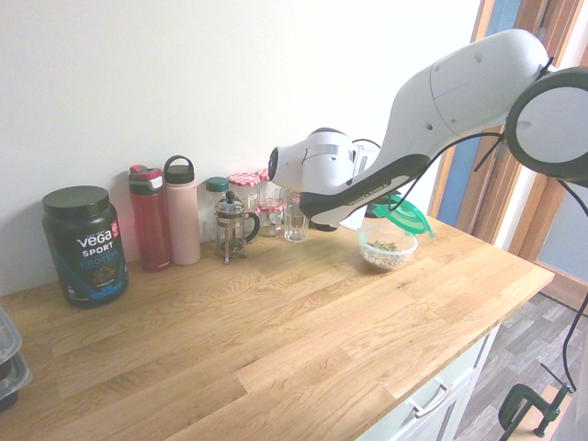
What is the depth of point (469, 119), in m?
0.45
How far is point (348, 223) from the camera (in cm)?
84.2
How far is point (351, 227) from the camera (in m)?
0.85
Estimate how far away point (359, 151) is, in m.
0.79
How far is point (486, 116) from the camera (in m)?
0.44
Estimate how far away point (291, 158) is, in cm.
70.1
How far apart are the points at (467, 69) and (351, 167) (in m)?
0.28
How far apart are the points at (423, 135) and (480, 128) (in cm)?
6.9
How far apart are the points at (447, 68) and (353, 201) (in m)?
0.24
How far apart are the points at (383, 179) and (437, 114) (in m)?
0.12
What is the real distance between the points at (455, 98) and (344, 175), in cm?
24.8
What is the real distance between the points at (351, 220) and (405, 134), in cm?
36.0
